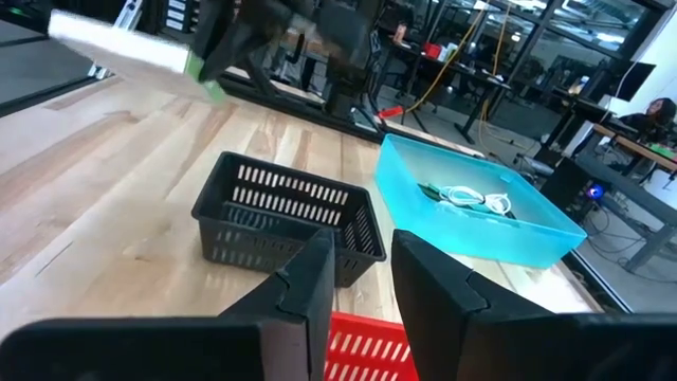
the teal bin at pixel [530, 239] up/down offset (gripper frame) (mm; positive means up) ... -157
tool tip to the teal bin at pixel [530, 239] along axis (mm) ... 286
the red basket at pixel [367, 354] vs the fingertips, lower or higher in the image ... lower
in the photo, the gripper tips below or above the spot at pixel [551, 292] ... above
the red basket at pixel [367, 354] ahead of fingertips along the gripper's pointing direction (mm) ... 75
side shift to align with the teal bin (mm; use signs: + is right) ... 234
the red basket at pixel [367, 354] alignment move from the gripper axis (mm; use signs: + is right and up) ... 9, -123
